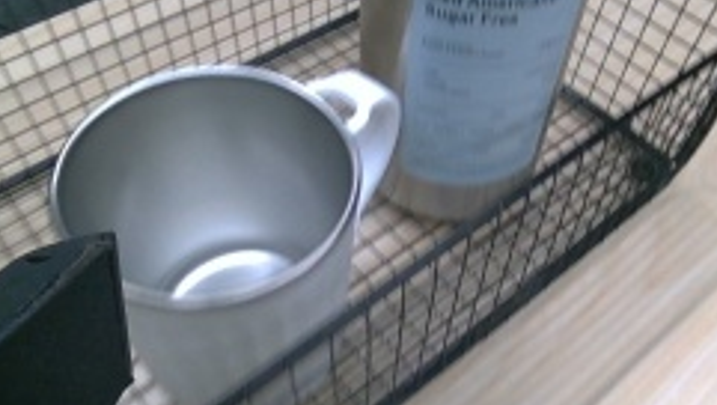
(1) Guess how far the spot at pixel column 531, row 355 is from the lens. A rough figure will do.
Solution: 27 cm.
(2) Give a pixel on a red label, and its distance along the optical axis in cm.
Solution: No red label in view, so I can't say.
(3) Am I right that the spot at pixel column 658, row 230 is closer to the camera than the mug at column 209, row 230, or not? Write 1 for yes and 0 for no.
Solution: 0
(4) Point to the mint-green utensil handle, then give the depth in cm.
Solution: There isn't a mint-green utensil handle in this view.
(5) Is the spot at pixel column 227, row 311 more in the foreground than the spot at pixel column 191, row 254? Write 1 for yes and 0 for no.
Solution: 1
